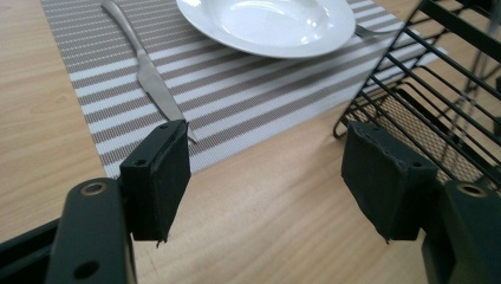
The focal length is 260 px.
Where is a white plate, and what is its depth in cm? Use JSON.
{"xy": [265, 24], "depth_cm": 31.9}
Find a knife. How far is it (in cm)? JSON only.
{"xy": [148, 70], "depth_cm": 25.3}
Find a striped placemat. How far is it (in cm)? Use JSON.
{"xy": [236, 101], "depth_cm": 24.8}
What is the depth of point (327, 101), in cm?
26.5
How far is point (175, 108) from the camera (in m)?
0.230
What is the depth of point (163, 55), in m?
0.272
